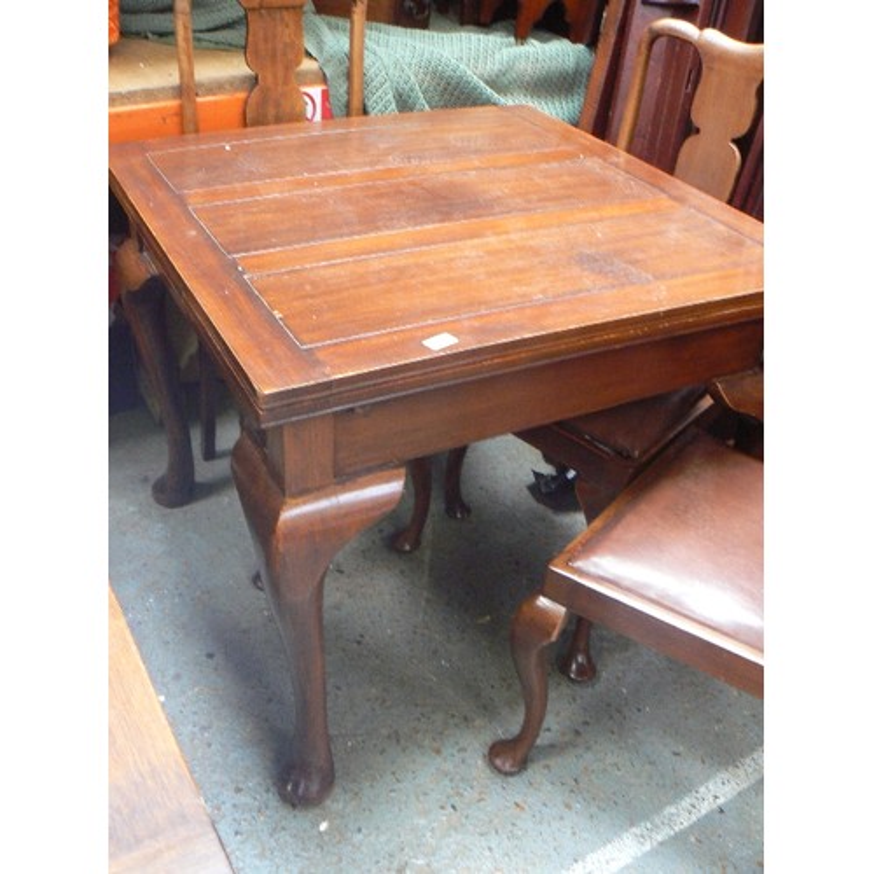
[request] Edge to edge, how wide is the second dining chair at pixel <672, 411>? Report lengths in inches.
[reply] About 17.7 inches.
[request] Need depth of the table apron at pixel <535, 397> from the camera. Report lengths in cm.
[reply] About 191.5 centimeters.
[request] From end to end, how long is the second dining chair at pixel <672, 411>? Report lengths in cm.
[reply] About 106.8 centimeters.
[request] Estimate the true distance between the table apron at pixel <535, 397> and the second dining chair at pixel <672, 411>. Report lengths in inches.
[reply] About 17.1 inches.
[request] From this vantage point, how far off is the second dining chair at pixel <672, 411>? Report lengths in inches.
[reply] About 89.6 inches.
